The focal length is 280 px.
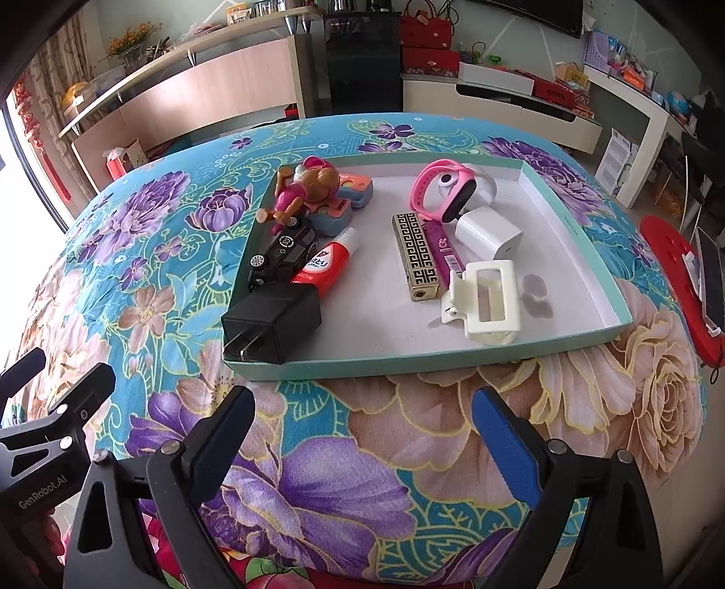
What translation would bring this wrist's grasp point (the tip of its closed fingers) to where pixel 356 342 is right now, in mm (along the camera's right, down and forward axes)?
(-4, -16, 52)

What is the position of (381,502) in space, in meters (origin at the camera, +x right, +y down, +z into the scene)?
(0.011, 0.104, 0.125)

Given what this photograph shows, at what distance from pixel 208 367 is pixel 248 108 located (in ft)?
5.157

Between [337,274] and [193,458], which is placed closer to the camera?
[193,458]

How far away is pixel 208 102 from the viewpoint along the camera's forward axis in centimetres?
102.2

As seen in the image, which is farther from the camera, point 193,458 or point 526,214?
point 526,214

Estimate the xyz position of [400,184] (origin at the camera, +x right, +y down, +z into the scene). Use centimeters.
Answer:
(4.3, -13.8, 27.6)

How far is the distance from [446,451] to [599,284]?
0.629ft

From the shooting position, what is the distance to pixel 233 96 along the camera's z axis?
1.035 m

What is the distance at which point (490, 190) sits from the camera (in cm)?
22.8

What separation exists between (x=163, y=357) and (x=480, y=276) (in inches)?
9.61

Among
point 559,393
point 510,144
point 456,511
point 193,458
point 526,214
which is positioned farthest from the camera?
point 510,144

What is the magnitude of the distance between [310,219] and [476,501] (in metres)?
0.240

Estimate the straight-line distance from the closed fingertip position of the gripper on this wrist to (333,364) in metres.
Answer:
0.024

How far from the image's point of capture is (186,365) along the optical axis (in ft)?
0.577

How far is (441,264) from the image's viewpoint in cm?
19.6

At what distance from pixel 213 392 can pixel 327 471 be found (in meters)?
0.093

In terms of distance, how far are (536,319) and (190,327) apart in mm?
270

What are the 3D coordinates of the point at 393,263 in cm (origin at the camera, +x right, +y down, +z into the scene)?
(2.6, -3.8, 21.4)

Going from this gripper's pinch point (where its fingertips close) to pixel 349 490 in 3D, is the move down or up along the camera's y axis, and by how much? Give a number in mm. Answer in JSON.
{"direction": "down", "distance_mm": 62}

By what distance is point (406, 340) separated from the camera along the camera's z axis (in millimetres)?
179

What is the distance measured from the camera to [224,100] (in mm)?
1043

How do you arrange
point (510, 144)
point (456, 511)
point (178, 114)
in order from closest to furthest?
1. point (456, 511)
2. point (510, 144)
3. point (178, 114)

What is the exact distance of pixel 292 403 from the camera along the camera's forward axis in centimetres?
16.2

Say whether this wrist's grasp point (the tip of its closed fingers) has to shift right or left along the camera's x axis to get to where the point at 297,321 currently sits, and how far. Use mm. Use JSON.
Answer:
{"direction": "left", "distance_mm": 37}

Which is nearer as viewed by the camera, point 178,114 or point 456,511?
point 456,511

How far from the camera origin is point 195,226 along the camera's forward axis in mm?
271
